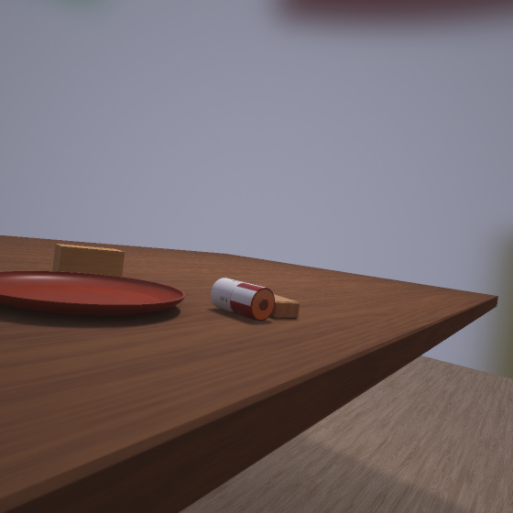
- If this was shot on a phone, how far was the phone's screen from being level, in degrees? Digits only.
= 88
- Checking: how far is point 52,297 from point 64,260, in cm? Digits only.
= 14.5
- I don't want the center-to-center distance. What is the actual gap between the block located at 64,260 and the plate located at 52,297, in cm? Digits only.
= 6.8
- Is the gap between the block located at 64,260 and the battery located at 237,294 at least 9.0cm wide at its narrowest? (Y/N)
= Y.
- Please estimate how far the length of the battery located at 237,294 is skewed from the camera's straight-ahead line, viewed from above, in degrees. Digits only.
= 44
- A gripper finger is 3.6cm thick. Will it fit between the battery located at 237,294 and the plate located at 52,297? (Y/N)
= N.
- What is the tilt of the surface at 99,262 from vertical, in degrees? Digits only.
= 0
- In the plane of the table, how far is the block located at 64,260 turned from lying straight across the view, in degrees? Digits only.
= 36
